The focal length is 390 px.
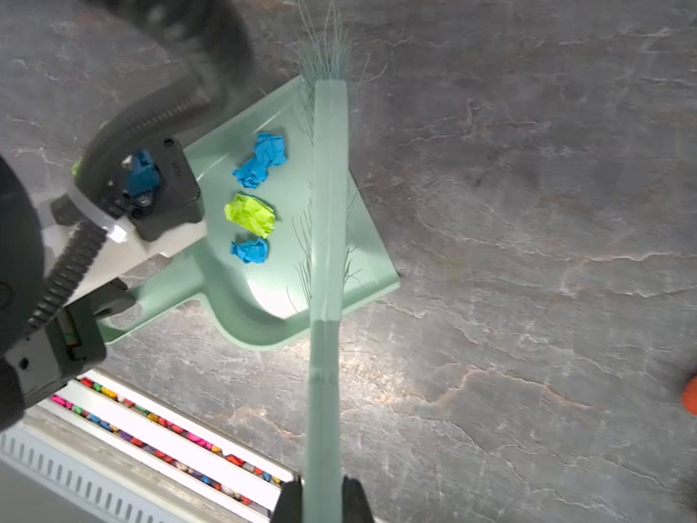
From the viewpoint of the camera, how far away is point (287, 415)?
0.299m

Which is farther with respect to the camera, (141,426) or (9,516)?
(9,516)

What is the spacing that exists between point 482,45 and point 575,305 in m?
0.164

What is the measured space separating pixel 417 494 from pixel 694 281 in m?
0.223

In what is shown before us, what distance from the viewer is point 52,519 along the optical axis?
0.344 m

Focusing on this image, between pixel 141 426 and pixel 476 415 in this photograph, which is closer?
pixel 476 415

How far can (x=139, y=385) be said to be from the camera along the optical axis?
313 mm

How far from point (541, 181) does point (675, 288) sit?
10.1 cm

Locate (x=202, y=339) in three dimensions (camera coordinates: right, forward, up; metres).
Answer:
(-0.118, 0.301, -0.059)

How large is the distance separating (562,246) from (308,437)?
22.9cm

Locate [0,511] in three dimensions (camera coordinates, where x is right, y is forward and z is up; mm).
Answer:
(-350, 352, -236)

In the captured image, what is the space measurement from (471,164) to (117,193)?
20.7 cm

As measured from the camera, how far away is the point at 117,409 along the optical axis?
32.3 centimetres

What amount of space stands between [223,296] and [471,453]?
21.0 cm

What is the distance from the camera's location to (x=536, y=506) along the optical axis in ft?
0.923

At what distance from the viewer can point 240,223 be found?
0.926 feet

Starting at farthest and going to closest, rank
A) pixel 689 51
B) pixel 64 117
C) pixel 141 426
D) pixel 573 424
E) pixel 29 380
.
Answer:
pixel 141 426
pixel 64 117
pixel 573 424
pixel 689 51
pixel 29 380

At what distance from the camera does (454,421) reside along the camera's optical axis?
0.924 ft

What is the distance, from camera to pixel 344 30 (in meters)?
0.261

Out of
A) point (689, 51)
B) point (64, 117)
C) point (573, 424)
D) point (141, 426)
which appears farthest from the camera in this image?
point (141, 426)

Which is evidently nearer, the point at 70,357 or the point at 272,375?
the point at 70,357

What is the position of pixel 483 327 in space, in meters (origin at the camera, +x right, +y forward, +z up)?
(0.091, 0.271, -0.042)

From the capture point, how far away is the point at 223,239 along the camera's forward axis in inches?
11.34
